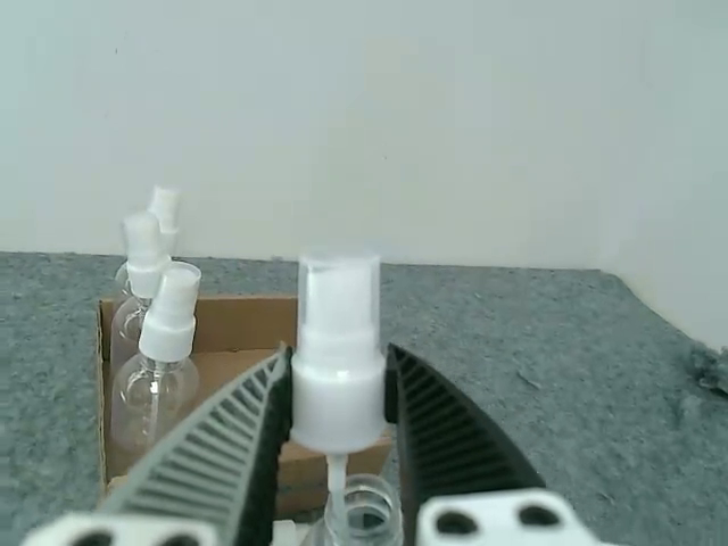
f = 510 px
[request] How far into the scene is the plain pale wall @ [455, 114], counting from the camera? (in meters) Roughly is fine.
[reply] 0.60
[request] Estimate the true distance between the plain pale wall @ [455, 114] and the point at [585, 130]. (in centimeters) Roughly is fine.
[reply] 19
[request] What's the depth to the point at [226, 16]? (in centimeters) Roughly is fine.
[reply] 47
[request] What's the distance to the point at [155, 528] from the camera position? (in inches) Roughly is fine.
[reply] 3
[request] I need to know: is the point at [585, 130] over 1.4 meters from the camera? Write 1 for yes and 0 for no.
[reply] 0
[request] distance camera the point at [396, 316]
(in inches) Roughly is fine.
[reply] 23
